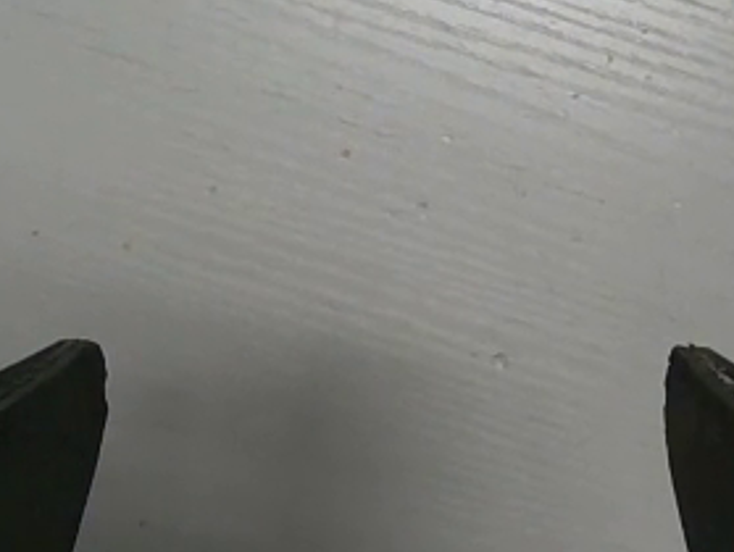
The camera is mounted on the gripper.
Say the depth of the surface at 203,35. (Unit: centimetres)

24.2

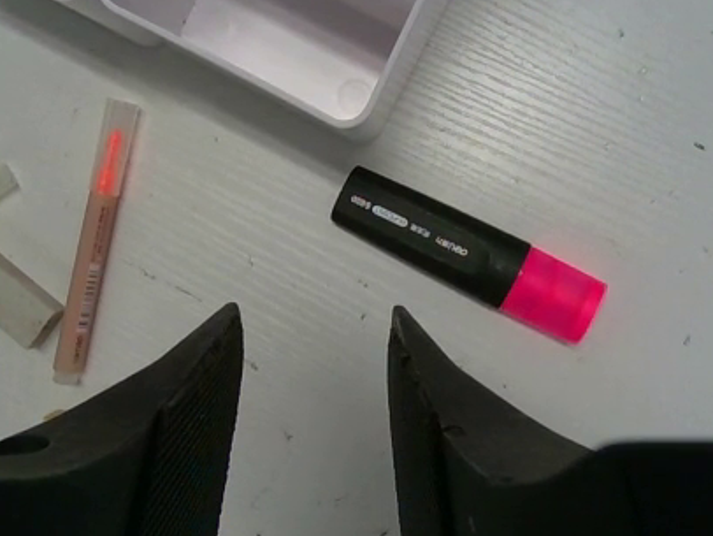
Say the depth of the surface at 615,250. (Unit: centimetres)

26.5

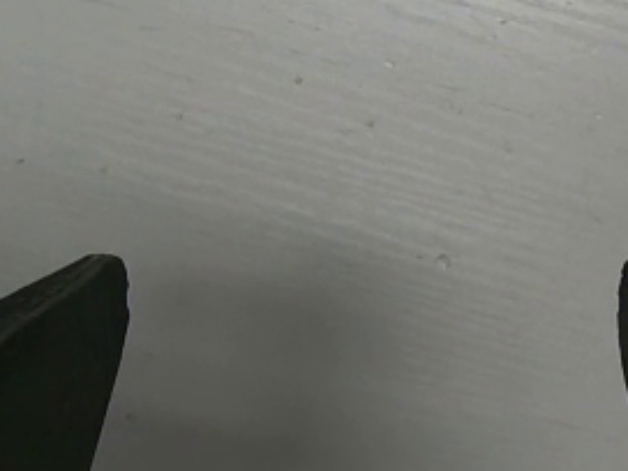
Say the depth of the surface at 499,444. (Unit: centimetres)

26.3

